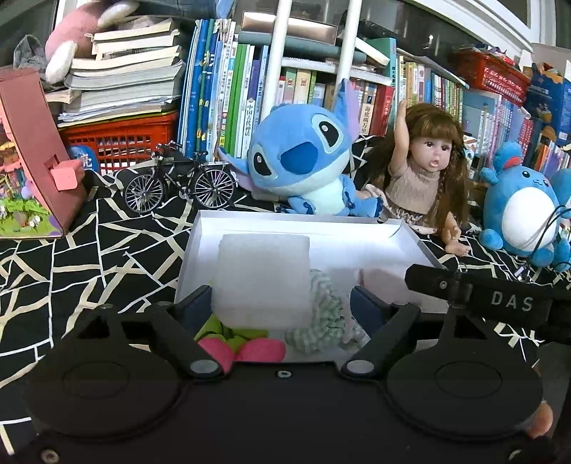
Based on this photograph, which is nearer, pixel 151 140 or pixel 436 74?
pixel 151 140

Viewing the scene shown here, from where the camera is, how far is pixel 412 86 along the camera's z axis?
43.8 centimetres

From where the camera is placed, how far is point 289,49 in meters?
0.354

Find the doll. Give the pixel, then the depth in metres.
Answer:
(425, 171), 0.369 metres

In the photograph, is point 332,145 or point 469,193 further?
point 469,193

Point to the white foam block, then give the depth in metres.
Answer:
[263, 274], 0.150 metres

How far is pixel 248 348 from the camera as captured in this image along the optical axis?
0.163m

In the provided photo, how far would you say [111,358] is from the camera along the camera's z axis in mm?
54

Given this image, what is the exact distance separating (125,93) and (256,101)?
0.207 m

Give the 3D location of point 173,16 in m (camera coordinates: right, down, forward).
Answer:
(-0.168, -0.318, 0.288)

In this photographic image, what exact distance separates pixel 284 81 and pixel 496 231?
48.4 cm

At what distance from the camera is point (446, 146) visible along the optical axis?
1.112ft

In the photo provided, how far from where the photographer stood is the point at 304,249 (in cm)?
16.2

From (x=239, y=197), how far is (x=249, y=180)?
0.039 m

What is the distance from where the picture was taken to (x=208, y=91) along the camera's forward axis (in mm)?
352

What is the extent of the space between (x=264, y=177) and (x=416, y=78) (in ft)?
1.257

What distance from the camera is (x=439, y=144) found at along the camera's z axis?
1.105ft

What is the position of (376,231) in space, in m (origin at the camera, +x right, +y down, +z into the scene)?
(0.133, 0.009, 0.367)

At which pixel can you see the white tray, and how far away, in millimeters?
(371, 228), 365 millimeters

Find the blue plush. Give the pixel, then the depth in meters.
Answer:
(303, 160), 0.315 meters

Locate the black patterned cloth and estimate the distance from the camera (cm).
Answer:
[90, 250], 26.7 cm

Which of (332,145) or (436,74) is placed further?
(436,74)
